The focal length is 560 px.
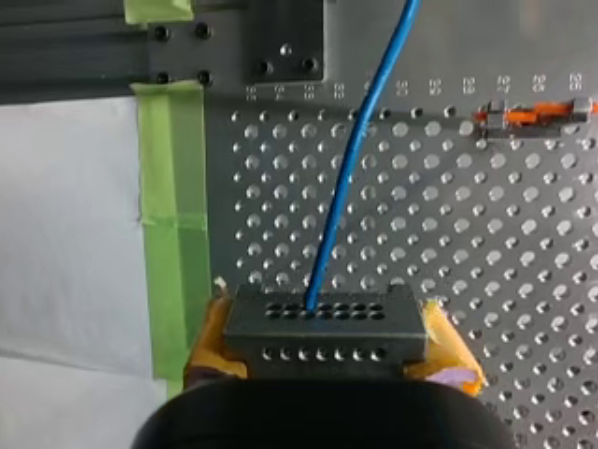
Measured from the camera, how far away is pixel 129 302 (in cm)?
42.6

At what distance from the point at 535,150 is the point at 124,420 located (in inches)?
14.14

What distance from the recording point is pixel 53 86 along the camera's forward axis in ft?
1.392

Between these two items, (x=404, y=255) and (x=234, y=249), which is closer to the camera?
(x=404, y=255)

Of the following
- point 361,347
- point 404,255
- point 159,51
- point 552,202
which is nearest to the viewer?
point 361,347

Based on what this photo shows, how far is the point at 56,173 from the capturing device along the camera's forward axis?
427mm

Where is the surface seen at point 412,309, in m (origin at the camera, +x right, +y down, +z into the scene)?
(0.024, 0.018, 0.118)

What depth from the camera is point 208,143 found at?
39.1 centimetres

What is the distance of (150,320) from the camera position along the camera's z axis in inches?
16.63

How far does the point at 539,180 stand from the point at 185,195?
0.234 metres

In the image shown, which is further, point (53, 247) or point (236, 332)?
point (53, 247)

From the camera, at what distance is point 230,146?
38.8cm

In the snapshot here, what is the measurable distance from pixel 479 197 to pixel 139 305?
25.6cm

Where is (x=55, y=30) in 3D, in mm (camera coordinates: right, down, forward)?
(-176, -139, 418)

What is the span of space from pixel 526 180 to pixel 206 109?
213mm

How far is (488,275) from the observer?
1.162 ft

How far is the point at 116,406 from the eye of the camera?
1.456ft

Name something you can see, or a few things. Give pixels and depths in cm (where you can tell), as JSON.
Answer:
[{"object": "table", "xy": [574, 281], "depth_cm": 34.3}, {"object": "rigid connector", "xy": [326, 309], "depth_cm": 12.0}, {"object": "blue cable", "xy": [344, 178]}]
